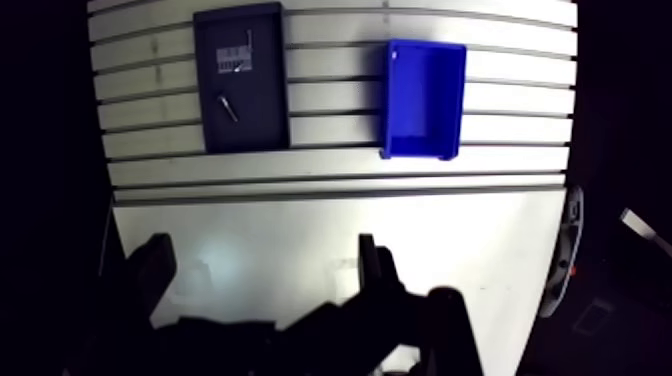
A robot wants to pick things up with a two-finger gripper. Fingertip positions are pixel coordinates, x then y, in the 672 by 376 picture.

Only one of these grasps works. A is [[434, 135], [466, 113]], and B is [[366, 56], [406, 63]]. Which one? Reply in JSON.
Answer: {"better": "B", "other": "off_balance"}

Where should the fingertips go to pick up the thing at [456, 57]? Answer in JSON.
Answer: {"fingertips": [[434, 114], [466, 134]]}

